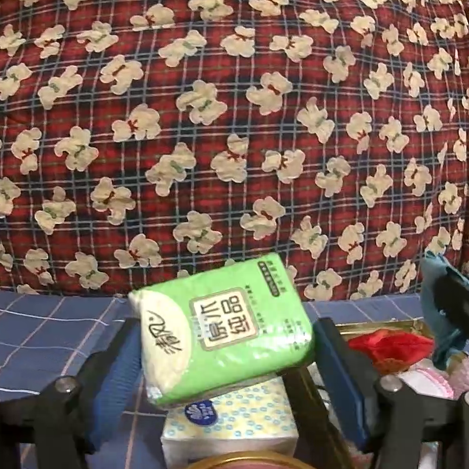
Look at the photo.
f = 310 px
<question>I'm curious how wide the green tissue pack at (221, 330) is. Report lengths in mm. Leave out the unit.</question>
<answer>65</answer>
